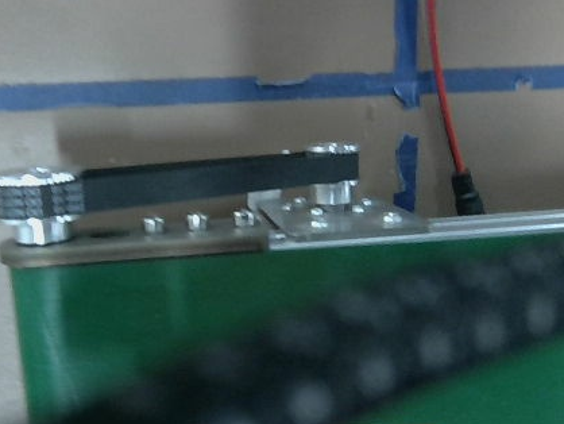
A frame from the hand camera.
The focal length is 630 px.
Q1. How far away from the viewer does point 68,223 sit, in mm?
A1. 185 millimetres.

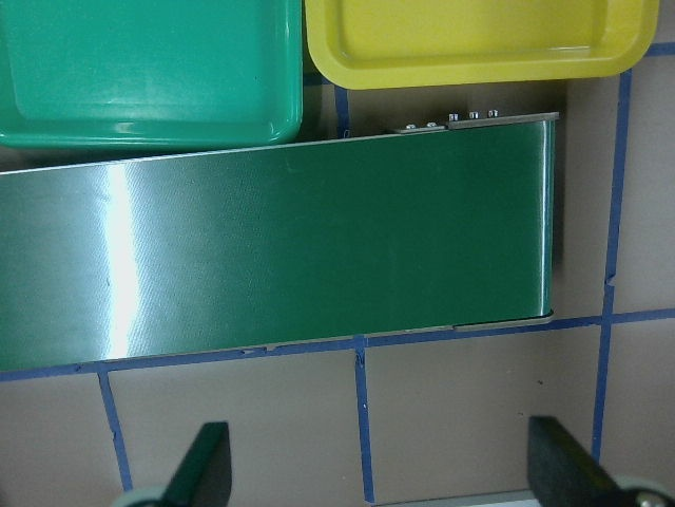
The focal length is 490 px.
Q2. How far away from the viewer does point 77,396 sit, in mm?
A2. 468 millimetres.

